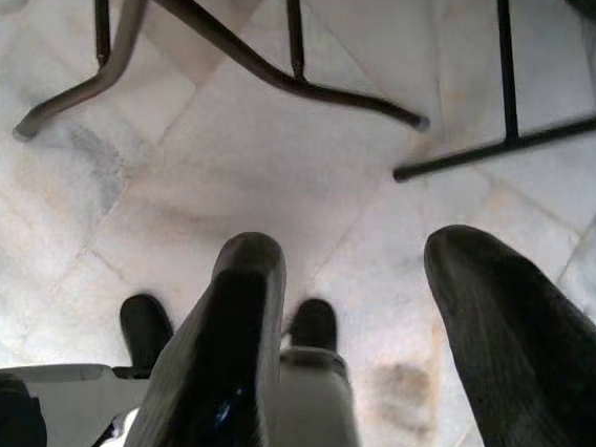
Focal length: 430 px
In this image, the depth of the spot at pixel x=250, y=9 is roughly 67.9 cm.
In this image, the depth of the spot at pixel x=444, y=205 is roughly 65.7 cm.
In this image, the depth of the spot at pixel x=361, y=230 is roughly 65.3 cm.
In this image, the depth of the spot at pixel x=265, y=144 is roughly 66.1 cm.
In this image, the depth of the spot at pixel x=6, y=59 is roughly 68.0 cm.
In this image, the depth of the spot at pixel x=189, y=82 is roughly 66.9 cm.
